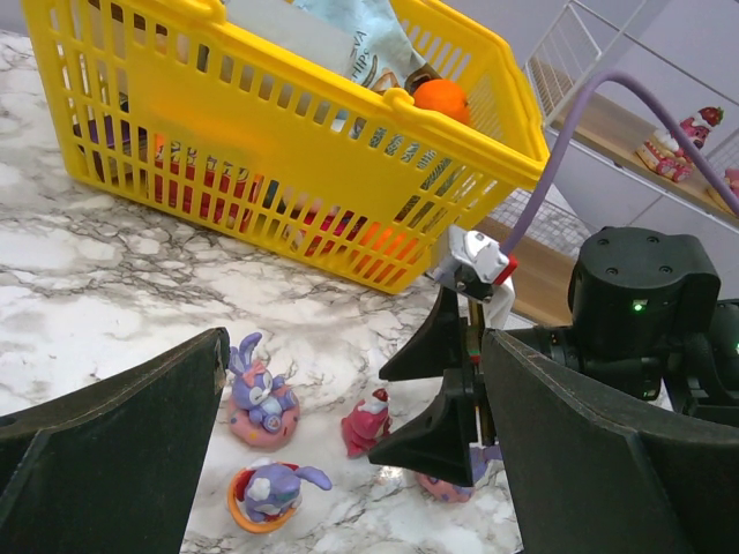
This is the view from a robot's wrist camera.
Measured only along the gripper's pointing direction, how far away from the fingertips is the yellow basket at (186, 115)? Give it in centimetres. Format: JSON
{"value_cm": 27.0}

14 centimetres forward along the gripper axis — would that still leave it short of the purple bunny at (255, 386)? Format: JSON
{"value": false}

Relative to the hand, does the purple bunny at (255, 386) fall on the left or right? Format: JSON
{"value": "left"}

